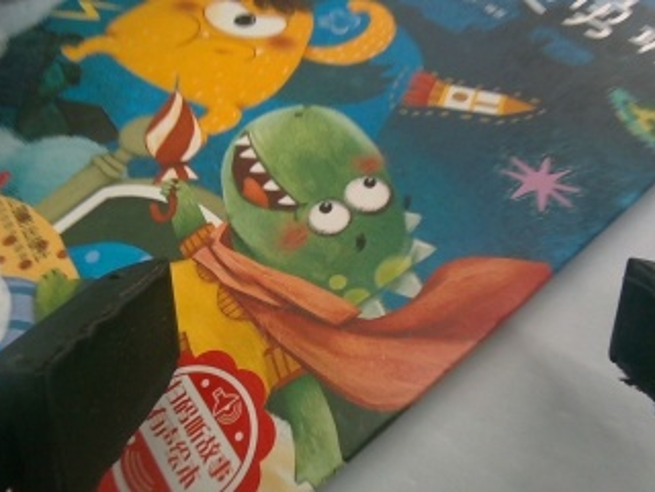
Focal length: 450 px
Q1. Check the photo: how much farther is point (179,68) than point (551,300)?
A1. 0.047 metres.

Q2. closer one? point (613,265) / point (238,464)
A2. Point (238,464).

Q3. Determine whether point (281,316) is located at a distance greater than 0.05 metres from the camera. True or false?
A3. True.

Q4. I need to know which is nearer the camera, point (619,415) or point (322,179).
A4. Point (619,415).

